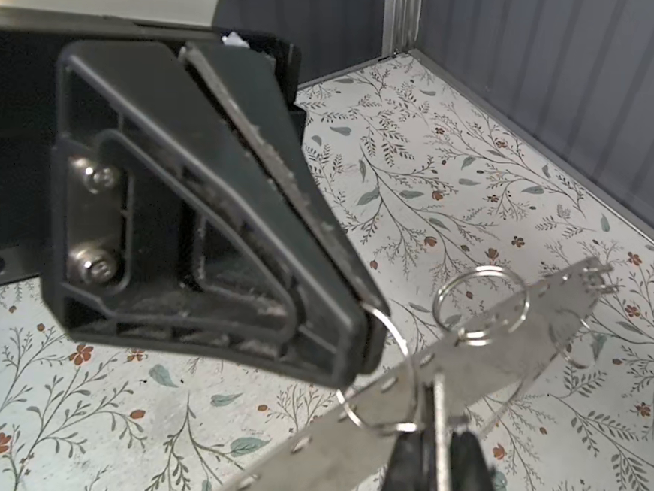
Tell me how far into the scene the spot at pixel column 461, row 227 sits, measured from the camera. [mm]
About 604mm

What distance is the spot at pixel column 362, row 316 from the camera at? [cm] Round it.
About 9cm

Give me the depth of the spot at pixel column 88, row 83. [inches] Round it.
About 4in

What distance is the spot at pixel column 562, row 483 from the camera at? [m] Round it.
About 0.43m

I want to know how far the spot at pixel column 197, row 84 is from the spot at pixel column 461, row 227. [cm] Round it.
About 52cm

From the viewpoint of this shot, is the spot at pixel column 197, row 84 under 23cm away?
Yep

